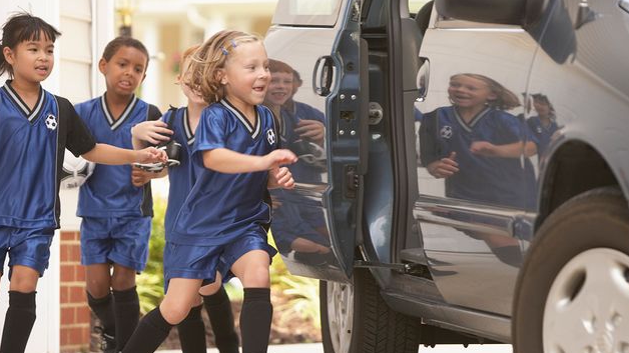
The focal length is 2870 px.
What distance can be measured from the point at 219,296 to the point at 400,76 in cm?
324

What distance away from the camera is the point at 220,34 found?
11482 mm

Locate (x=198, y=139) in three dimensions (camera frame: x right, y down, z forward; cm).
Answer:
(-44, -14, 1091)

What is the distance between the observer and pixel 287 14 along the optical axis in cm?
1270

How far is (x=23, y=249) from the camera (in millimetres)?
12797

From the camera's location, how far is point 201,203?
1107cm

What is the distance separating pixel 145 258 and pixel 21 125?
201cm

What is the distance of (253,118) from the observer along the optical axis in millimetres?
11226

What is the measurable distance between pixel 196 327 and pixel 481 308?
4441mm

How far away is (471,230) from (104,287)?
19.8ft

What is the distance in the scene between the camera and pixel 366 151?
1131cm

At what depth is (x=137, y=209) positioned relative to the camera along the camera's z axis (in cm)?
1467

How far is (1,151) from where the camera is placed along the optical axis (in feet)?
42.1

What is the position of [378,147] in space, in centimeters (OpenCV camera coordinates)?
(25, -12, 1143)

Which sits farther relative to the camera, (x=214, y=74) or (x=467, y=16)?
(x=214, y=74)

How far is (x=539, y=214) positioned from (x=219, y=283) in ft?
19.2

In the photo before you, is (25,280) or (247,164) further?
(25,280)

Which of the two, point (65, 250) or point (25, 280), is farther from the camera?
point (65, 250)

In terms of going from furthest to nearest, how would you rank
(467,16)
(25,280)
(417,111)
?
(25,280)
(417,111)
(467,16)

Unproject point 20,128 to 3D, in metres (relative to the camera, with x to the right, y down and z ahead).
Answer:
(-1.32, -0.22, 12.90)

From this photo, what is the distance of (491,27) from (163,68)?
6990 centimetres

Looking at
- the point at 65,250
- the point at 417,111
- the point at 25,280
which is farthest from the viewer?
the point at 65,250

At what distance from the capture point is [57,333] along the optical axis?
55.9 feet
